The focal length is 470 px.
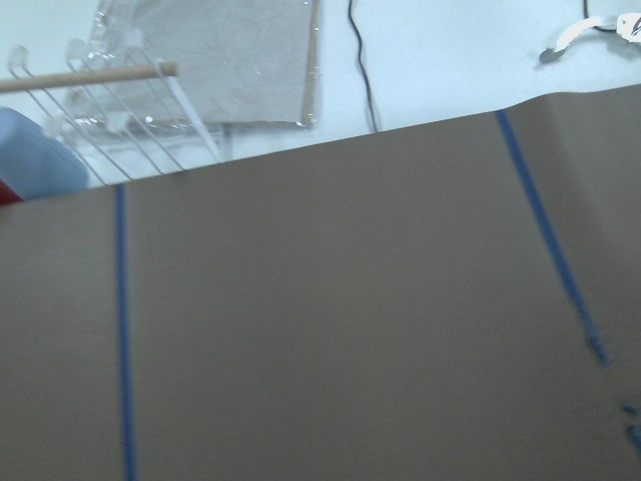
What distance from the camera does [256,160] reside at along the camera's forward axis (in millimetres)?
485

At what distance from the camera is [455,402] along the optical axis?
1.239 feet

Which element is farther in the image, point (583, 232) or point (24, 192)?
point (24, 192)

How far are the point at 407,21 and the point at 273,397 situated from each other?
0.539 m

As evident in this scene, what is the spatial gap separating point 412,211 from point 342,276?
0.298 feet

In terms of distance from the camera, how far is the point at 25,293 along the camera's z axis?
467 mm

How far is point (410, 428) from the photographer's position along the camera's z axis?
0.375 m

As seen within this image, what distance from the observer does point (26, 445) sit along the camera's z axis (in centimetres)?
41.3

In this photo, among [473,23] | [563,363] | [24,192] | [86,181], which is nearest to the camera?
[563,363]

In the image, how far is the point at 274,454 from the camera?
0.383 m

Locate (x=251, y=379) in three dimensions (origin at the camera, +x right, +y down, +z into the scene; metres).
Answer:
(-0.060, 0.119, 0.407)

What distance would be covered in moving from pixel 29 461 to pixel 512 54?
704 mm

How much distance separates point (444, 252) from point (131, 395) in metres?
0.309

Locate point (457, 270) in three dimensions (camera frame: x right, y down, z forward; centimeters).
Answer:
(12.1, 2.4, 41.6)

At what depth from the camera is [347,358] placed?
1.318 feet

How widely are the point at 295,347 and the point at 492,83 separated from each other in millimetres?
427

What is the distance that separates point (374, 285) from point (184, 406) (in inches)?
7.77

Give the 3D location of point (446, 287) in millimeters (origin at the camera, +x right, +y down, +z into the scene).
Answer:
(111, 39, 412)

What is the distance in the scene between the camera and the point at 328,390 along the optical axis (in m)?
0.395

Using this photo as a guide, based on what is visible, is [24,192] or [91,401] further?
[24,192]

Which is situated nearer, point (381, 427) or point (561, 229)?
point (381, 427)

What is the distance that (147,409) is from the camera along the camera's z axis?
410 millimetres

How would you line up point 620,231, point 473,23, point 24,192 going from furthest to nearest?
point 473,23, point 24,192, point 620,231
